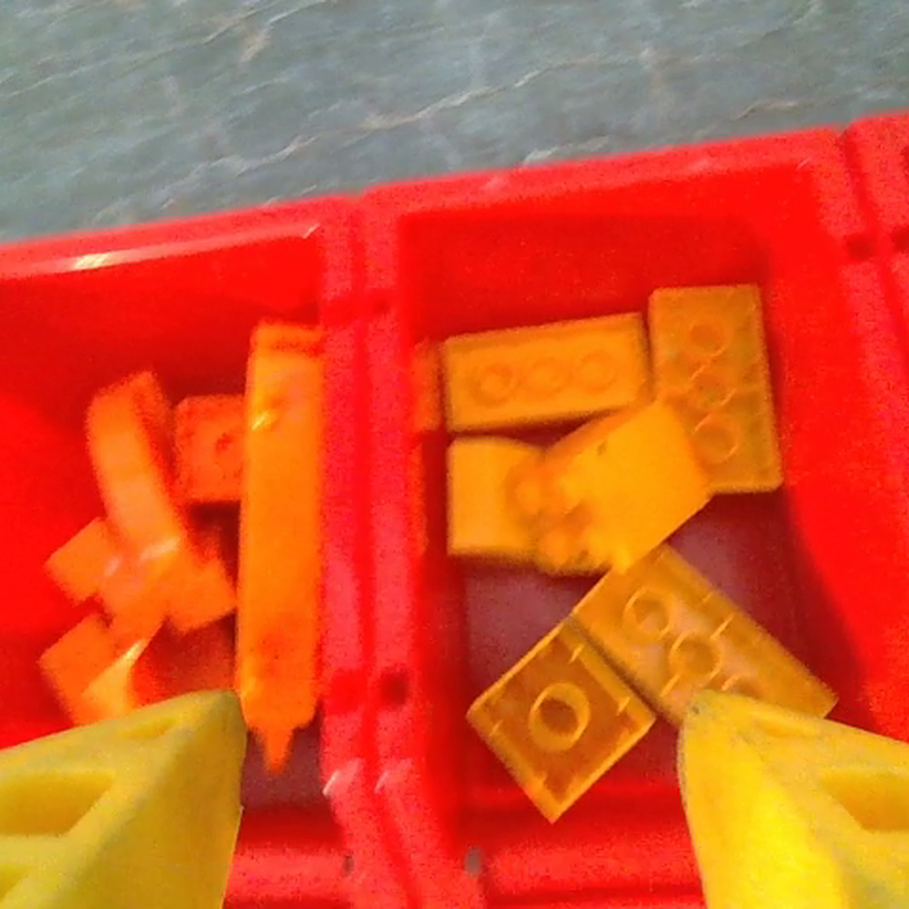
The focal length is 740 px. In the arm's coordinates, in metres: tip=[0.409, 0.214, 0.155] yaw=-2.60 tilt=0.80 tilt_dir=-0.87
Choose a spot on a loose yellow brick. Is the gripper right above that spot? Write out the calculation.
Loose yellow brick: pixel (561, 720)
Spot straight below the gripper: (525, 714)
Offset right in the picture: about 0.008 m
Offset up in the picture: about -0.002 m
Picture right, in the arm's axes = (cos(yaw), sin(yaw)) = (cos(-2.60), sin(-2.60)) = (-0.857, -0.516)
Picture up, in the arm's axes = (-sin(yaw), cos(yaw)) = (0.516, -0.857)
Move = offset right * picture right + offset up * picture up = 0.008 * (-0.857, -0.516) + (-0.002) * (0.516, -0.857) = (-0.008, -0.002) m
Goal = tip + move = (0.409, 0.214) + (-0.008, -0.002) = (0.401, 0.212) m
Distance to move = sqrt((-0.008)^2 + (-0.002)^2) = 0.008 m
Lined up (within 0.02 m)? 0.008 < 0.02, so yes
